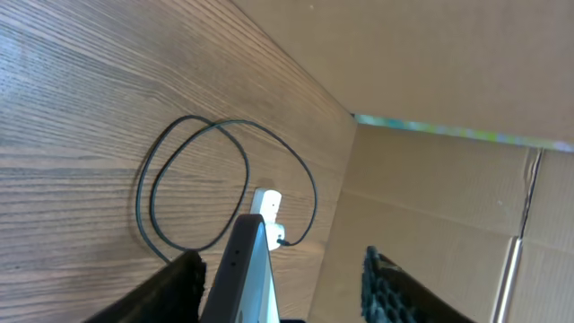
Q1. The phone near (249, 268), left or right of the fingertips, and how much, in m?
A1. Left by 0.010 m

